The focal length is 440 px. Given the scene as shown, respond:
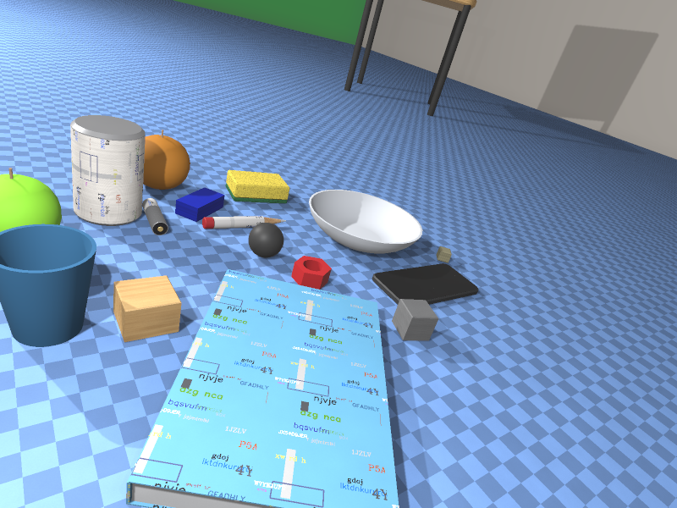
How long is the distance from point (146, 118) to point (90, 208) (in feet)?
1.537

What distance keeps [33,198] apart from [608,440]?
0.584 meters

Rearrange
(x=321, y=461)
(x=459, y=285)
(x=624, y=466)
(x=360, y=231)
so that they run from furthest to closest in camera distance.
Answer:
(x=360, y=231), (x=459, y=285), (x=624, y=466), (x=321, y=461)

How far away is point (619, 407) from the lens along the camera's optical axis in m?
0.461

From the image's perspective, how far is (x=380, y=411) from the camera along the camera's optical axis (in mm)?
343

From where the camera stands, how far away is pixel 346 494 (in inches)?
10.90

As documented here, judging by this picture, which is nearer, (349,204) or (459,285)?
(459,285)

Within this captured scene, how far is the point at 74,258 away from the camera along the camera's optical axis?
36.3 cm

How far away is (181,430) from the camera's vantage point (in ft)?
0.939

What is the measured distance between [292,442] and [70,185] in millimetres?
475

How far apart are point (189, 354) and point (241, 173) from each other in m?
0.401

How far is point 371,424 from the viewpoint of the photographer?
330 mm

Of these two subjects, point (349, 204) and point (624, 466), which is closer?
point (624, 466)

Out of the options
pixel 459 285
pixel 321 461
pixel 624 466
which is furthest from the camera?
pixel 459 285

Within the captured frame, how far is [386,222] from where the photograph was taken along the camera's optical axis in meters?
0.698

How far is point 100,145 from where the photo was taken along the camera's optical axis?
464 mm

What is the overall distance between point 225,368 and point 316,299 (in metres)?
0.137

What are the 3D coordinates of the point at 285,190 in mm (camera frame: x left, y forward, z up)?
(83, 686, 100)

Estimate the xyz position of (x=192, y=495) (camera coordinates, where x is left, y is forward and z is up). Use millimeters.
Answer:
(86, 259, -142)

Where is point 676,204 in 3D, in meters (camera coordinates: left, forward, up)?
(-1.197, 1.559, 0.175)

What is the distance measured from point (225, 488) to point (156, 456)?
46 mm

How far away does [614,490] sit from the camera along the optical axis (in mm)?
363
